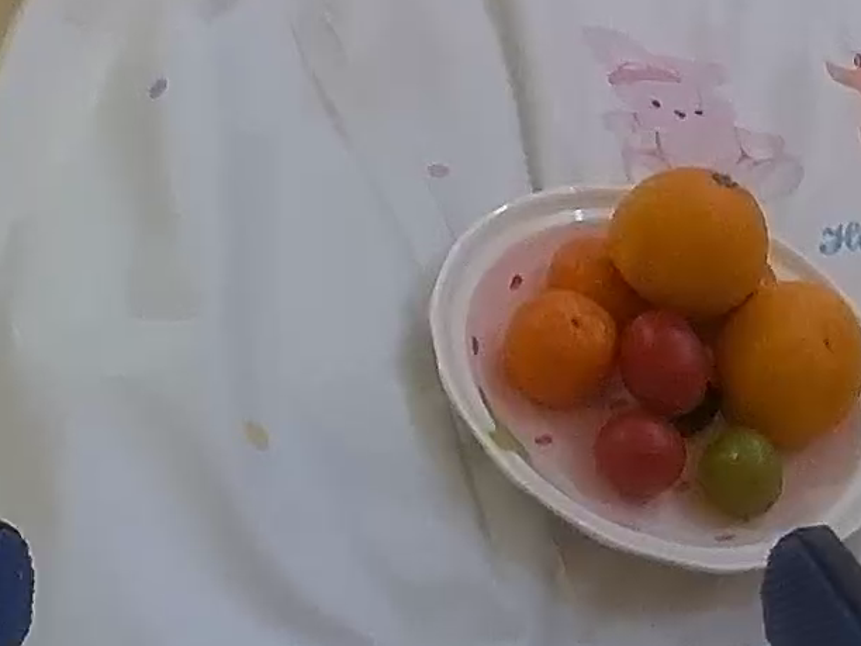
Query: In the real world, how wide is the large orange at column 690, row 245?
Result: 0.060 metres
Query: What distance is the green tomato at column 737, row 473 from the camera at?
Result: 0.290 metres
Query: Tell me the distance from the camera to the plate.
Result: 0.297 metres
